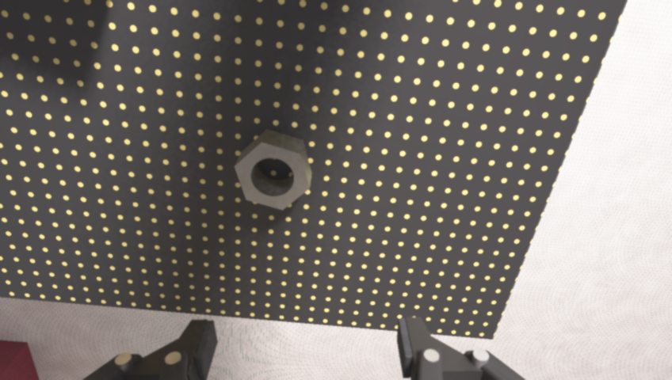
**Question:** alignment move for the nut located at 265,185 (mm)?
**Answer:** left by 24mm; up by 13mm

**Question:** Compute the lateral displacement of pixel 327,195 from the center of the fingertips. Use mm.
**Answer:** right by 7mm

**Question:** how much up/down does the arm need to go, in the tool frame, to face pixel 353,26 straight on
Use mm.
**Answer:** up by 88mm

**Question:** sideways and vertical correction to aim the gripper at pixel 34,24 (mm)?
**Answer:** left by 121mm; up by 88mm

